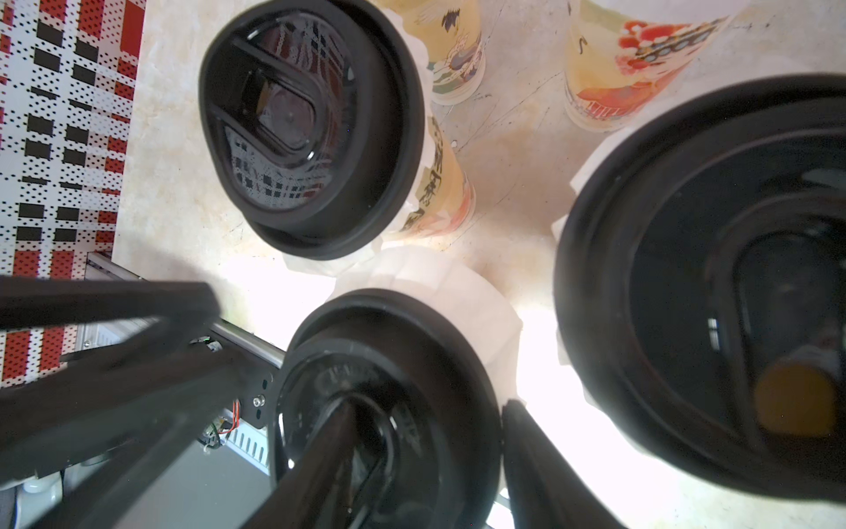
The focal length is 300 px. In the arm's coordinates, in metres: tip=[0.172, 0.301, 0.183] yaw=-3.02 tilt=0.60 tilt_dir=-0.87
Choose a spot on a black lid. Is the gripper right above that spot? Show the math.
Black lid: pixel (313, 109)
Where the gripper would land: (427, 429)
Gap right in the picture ≈ -0.036 m
Gap up in the picture ≈ 0.097 m
Picture right, in the arm's axes = (cos(yaw), sin(yaw)) = (cos(-3.02), sin(-3.02)) = (-0.993, -0.121)
Picture up, in the arm's axes = (-sin(yaw), cos(yaw)) = (0.121, -0.993)
Move = gap right × picture right + gap up × picture up = -0.036 × (-0.993, -0.121) + 0.097 × (0.121, -0.993) = (0.047, -0.092) m
Target = tip + move = (0.172, 0.301) + (0.047, -0.092) = (0.219, 0.209) m
Length of the move = √(0.047² + (-0.092)²) = 0.103 m
Lined up (within 0.02 m)? 0.103 ≥ 0.02, so no
